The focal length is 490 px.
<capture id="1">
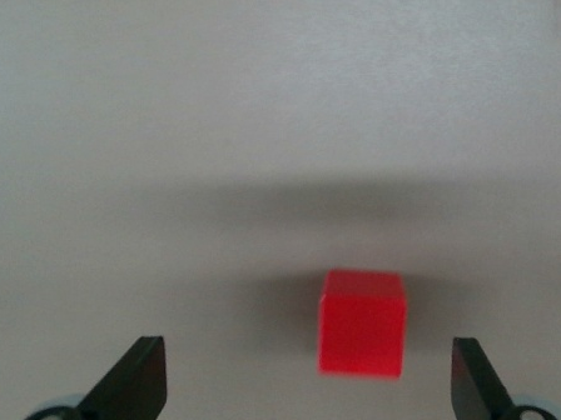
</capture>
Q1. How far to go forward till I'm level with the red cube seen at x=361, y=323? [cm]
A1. 10.8

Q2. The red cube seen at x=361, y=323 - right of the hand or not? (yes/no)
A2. yes

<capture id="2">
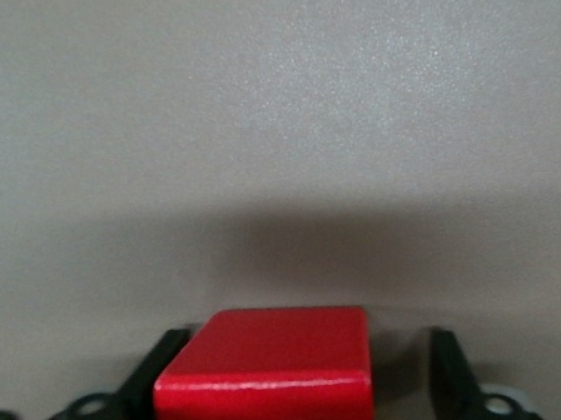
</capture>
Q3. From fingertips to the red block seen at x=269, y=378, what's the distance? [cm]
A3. 6.0

